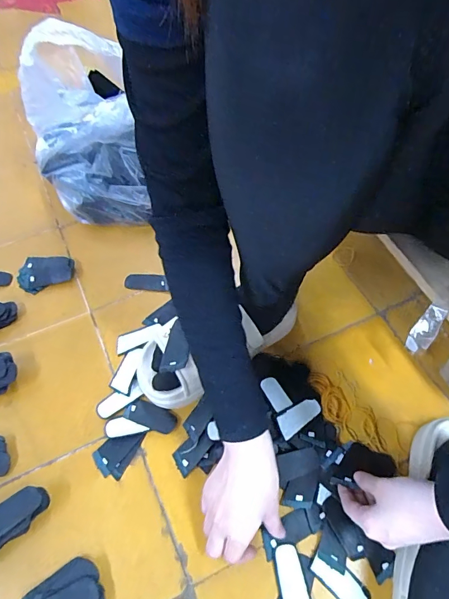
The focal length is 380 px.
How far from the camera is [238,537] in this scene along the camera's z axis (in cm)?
37.2

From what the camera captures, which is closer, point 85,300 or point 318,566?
point 318,566

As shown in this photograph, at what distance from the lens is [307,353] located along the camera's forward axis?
557 millimetres

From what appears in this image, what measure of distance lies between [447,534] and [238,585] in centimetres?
22.7

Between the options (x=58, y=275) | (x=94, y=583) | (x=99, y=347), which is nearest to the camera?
(x=94, y=583)

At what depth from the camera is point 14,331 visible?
0.588 meters

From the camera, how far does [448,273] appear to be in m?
0.488

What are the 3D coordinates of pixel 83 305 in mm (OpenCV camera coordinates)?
(-217, 13, 612)

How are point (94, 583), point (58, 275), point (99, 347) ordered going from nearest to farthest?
point (94, 583), point (99, 347), point (58, 275)

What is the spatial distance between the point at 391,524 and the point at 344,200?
30.6 centimetres

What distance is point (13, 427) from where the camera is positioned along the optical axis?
0.501m

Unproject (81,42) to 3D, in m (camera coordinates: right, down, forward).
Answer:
(-0.204, -0.368, 0.599)

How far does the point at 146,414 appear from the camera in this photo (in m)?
0.504

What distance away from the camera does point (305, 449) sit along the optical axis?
0.458m

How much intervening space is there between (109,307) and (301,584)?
452mm

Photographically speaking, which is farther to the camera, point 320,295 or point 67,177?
point 67,177

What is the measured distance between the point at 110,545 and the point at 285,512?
8.01 inches

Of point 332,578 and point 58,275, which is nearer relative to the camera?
point 332,578

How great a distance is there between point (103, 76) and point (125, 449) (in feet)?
2.541

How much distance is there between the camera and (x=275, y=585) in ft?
1.288

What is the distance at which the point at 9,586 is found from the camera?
401mm

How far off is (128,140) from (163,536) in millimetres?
570

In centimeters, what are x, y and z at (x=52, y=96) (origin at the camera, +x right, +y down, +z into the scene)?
(-26.3, -30.9, 63.5)
